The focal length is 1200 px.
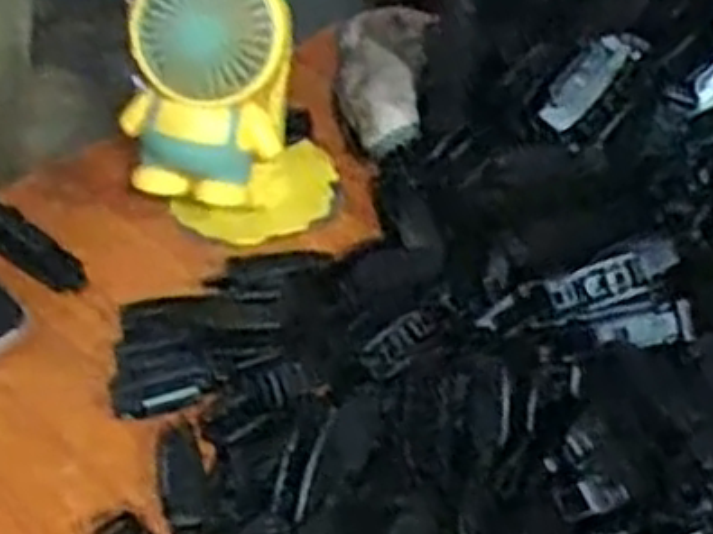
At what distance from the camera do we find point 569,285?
0.47 meters

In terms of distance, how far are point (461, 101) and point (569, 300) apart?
13.3 cm

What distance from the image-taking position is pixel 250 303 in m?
0.53

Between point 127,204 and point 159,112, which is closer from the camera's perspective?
point 159,112

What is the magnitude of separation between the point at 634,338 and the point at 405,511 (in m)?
0.11

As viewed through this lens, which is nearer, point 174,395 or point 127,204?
point 174,395

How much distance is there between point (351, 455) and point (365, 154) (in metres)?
0.21

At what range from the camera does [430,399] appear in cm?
47.4

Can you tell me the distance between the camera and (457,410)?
469mm

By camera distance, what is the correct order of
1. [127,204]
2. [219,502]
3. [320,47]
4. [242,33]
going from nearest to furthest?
[219,502] < [242,33] < [127,204] < [320,47]

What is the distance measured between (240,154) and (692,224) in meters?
0.19

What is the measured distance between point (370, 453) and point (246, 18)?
0.19 meters

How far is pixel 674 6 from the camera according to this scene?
0.52 m

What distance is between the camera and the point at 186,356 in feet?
1.68

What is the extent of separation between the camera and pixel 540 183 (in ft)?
1.70

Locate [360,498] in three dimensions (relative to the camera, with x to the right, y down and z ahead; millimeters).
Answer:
(1, 86, 449)

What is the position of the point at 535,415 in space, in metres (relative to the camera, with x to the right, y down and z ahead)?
(0.066, 0.055, 0.449)

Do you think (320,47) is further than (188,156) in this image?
Yes

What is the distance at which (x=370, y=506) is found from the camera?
1.465 feet

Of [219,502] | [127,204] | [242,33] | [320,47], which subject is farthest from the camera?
[320,47]

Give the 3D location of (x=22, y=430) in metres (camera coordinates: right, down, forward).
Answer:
(-0.141, 0.069, 0.504)

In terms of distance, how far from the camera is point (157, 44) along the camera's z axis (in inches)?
20.14

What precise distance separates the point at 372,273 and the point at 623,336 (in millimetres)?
124
